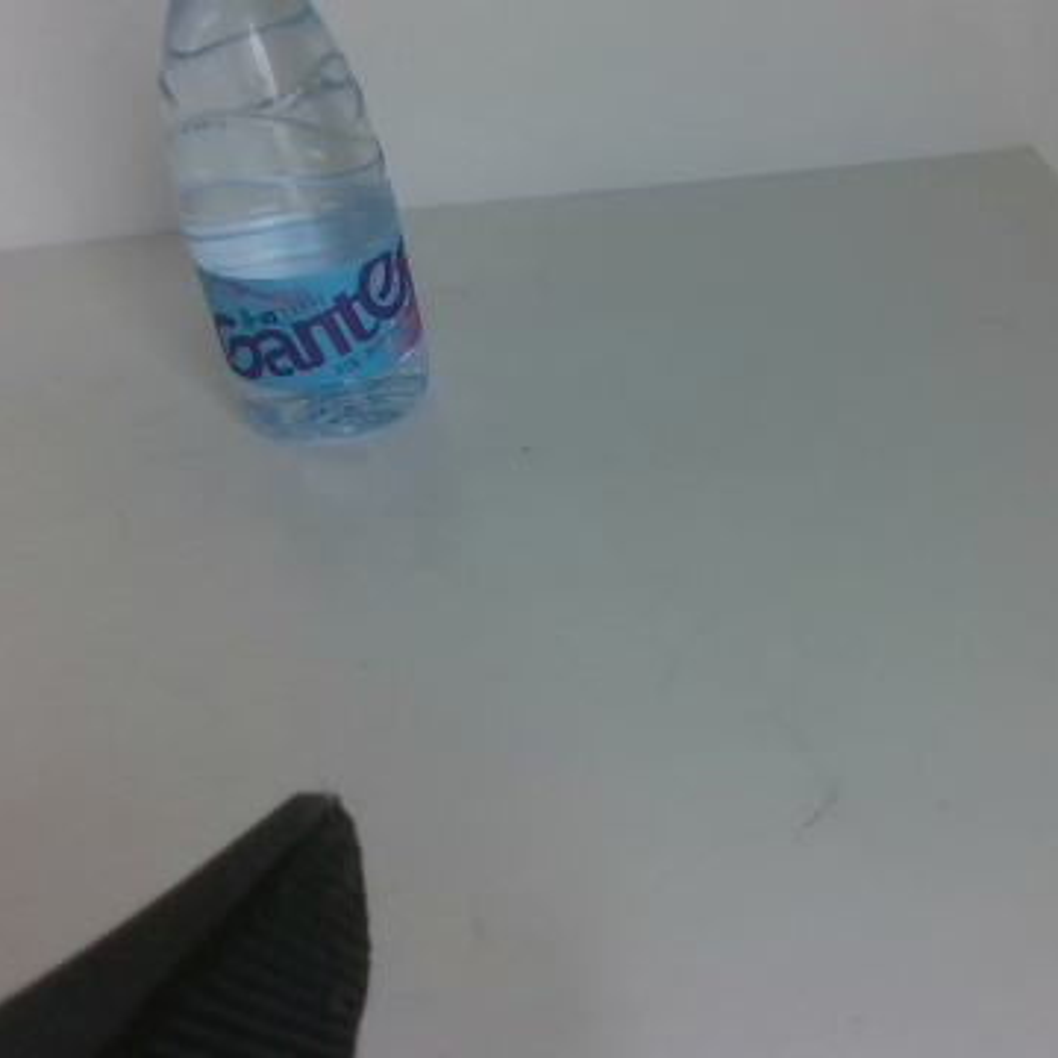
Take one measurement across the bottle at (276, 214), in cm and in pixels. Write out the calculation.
Physical span: about 6.6 cm
Opposite edges: (186, 235), (390, 188)
Span in pixels = sqrt((390 - 186)^2 + (235 - 188)^2) = 209 px
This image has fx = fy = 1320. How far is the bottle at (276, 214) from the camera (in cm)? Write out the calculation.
Distance = focal length * physical span / span in pixels = 1320 * 6.6 / 209 = 41.7 cm
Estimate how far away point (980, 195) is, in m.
0.616
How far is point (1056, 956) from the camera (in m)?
0.268
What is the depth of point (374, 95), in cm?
60.1
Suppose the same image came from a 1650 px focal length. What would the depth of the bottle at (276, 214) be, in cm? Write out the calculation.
Distance = focal length * physical span / span in pixels = 1650 * 6.6 / 209 = 52.1 cm
